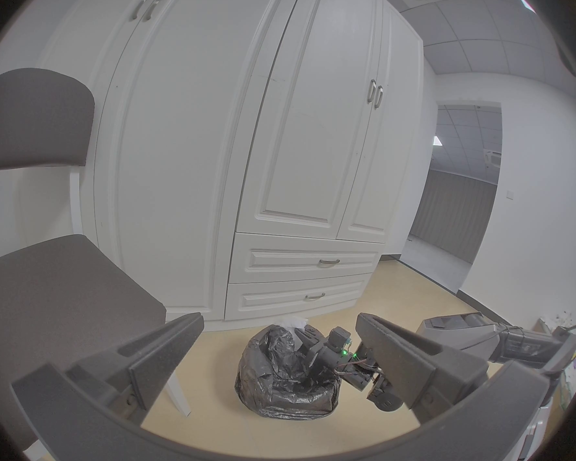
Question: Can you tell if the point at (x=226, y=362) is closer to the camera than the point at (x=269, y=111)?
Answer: No

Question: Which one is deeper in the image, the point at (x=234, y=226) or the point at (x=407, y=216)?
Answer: point at (x=407, y=216)

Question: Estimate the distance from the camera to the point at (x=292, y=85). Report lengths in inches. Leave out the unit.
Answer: 15.0

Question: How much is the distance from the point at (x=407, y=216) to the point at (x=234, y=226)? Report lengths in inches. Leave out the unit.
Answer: 89.8

